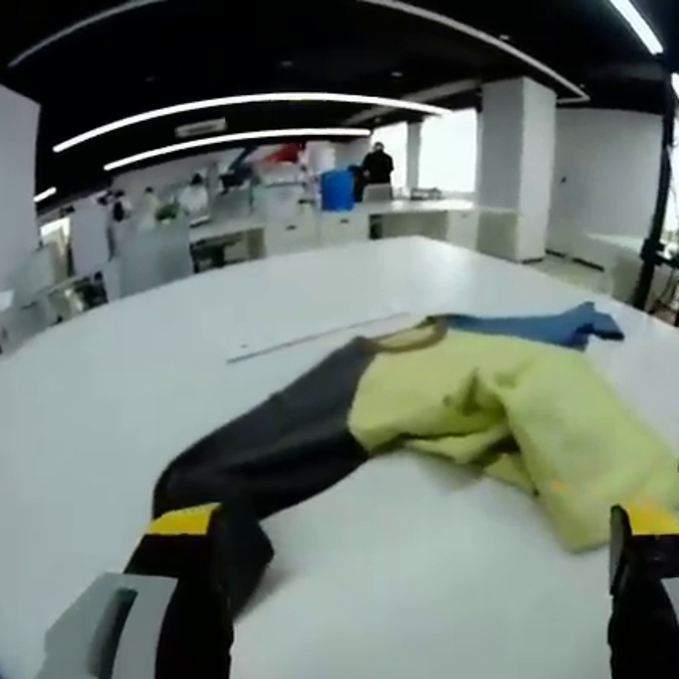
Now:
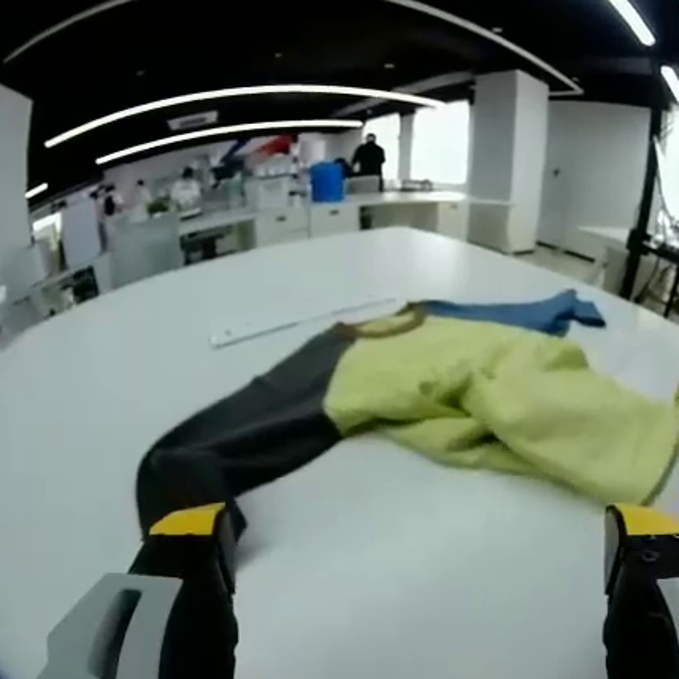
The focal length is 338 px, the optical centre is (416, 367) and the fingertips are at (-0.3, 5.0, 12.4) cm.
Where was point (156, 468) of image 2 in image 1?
[173, 490]
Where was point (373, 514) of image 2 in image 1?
[401, 537]
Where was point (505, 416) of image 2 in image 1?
[528, 432]
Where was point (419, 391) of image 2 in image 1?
[443, 407]
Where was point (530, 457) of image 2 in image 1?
[552, 475]
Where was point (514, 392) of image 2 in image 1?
[537, 407]
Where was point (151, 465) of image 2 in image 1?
[168, 486]
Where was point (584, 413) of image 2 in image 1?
[605, 428]
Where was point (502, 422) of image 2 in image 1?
[525, 438]
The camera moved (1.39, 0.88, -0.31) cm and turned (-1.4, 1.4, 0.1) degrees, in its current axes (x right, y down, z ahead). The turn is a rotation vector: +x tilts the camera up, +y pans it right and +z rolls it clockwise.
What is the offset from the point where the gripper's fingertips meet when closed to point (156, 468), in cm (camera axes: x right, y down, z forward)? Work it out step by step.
Match in image 1: (173, 490)
Lens distortion: too large to triangulate
Depth by eye ~ 18.9 cm
Right of the camera ~ -19.6 cm
Down from the camera ~ 7.6 cm
From the fingertips = (right, down, depth) - fingertips = (-19.6, 7.6, 18.9) - (-0.3, 5.0, 12.4) = (-19.3, 2.6, 6.5) cm
Between the fingers? no
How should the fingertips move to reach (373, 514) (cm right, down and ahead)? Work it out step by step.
Match in image 1: (401, 537)
Lens distortion: too large to triangulate
Depth by eye ~ 20.9 cm
Right of the camera ~ -2.9 cm
Down from the camera ~ 9.9 cm
From the fingertips = (right, down, depth) - fingertips = (-2.9, 9.9, 20.9) - (-0.3, 5.0, 12.4) = (-2.6, 4.9, 8.5) cm
Between the fingers? no
